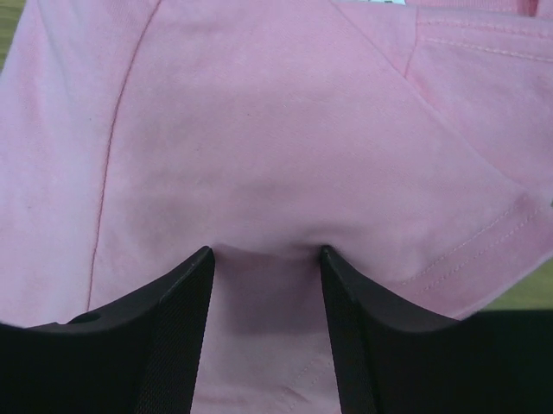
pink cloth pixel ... (276, 128)
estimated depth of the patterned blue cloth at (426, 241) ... no patterned blue cloth in view
